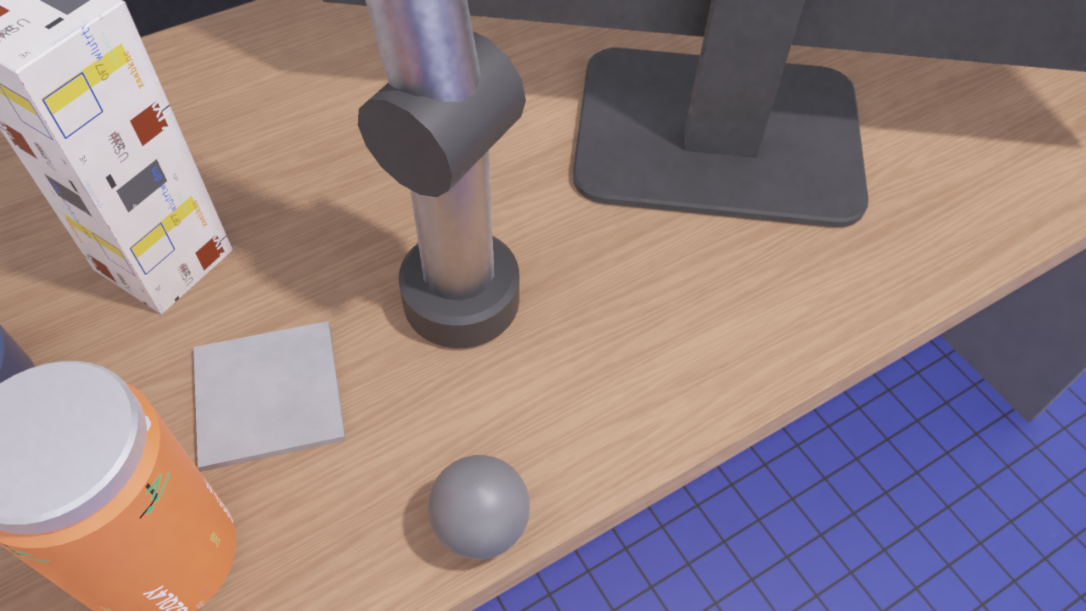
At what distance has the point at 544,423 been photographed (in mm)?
551

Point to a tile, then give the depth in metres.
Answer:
(266,395), 0.551 metres

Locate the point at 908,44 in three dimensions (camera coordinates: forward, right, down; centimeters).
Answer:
(60.4, 25.0, -17.9)

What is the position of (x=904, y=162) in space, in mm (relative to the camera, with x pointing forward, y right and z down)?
(686, 281, -111)

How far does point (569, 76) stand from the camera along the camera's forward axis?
28.91 inches

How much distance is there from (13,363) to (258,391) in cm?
14.2

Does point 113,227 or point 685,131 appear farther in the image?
point 685,131

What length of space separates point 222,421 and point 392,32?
0.894ft

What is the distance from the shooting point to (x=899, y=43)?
23.79 inches

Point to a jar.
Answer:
[106, 494]

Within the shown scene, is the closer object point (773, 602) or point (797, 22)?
point (797, 22)

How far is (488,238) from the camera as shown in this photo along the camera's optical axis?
0.532 metres

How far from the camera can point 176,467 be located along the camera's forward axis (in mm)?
413

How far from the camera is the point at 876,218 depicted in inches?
25.68

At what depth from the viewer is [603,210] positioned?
651mm

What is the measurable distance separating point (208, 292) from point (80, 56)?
7.70 inches

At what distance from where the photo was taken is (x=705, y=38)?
604 millimetres

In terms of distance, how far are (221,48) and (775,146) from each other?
46.5 centimetres

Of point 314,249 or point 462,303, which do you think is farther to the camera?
point 314,249
